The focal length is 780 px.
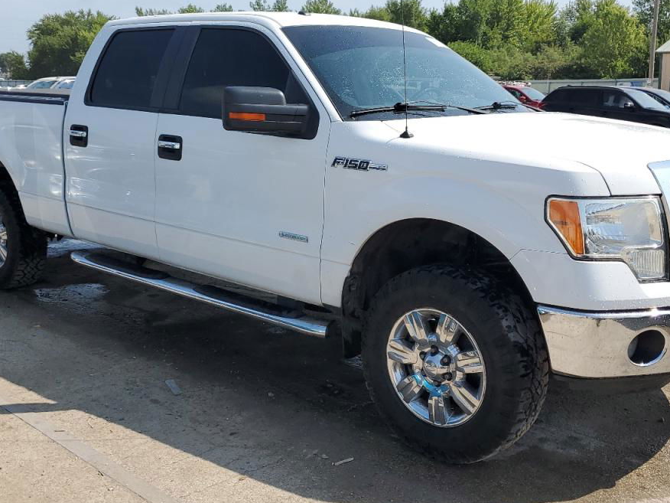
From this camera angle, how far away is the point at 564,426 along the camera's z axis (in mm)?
4092

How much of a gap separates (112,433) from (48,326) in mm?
1983

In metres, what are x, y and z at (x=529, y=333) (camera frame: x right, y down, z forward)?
(0.82, 0.34, 3.31)

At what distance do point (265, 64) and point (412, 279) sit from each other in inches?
63.2

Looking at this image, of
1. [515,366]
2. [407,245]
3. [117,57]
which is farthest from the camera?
[117,57]

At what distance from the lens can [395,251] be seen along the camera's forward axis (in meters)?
3.93

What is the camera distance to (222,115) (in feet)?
13.2

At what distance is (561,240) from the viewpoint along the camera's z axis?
3.13 meters

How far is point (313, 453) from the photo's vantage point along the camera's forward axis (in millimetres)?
3766

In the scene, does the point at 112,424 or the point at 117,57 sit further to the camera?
the point at 117,57

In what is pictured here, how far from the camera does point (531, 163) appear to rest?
10.6 feet

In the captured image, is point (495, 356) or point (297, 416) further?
point (297, 416)

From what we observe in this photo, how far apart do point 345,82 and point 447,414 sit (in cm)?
178

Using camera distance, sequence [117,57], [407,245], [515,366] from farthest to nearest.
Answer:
[117,57] > [407,245] > [515,366]

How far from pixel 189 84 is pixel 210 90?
22 centimetres

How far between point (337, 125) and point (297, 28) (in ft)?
2.80

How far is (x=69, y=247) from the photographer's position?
27.1 ft

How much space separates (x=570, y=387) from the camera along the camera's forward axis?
3.26 metres

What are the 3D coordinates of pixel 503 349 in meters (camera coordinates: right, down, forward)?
(0.70, 0.41, 3.26)

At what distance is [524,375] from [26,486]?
219 centimetres

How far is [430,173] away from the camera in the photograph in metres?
3.50

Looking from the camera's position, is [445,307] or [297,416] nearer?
[445,307]

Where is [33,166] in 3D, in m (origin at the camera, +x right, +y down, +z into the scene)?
(-2.25, -0.64, 5.87)
